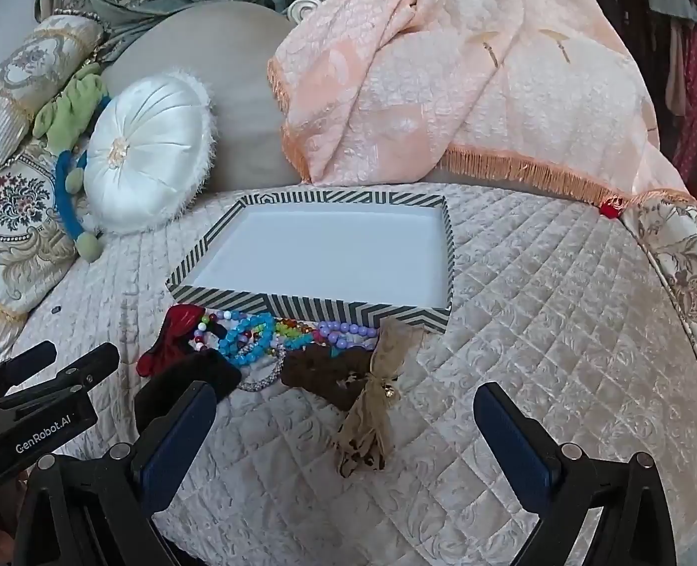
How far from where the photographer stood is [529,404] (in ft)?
0.69

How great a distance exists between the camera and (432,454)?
195 millimetres

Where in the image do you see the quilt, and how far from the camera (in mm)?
(536, 343), 259 mm

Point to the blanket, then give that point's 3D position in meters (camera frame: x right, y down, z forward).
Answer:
[437, 93], at (0.150, -0.321, 0.432)

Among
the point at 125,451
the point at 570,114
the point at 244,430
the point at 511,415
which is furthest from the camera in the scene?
the point at 570,114

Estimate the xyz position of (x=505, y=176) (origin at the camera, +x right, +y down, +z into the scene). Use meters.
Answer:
(0.289, -0.199, 0.489)

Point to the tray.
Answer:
(447, 262)

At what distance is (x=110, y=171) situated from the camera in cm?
48.9

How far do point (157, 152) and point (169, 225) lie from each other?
0.505ft

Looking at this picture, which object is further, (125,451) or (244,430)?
(244,430)

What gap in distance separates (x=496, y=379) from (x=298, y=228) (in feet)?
1.11

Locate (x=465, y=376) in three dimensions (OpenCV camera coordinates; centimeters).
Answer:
(10.1, 8.0, 24.3)

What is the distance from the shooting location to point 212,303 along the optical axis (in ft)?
1.09

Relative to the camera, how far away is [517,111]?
41.2cm

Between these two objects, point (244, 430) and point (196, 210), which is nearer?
point (244, 430)

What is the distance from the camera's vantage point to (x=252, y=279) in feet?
1.22

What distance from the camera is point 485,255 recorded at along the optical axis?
370 millimetres

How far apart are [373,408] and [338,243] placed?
255mm

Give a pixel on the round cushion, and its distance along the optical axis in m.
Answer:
(143, 173), 0.482 m

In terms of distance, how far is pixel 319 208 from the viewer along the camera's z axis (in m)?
0.47

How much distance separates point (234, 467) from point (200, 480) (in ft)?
0.12
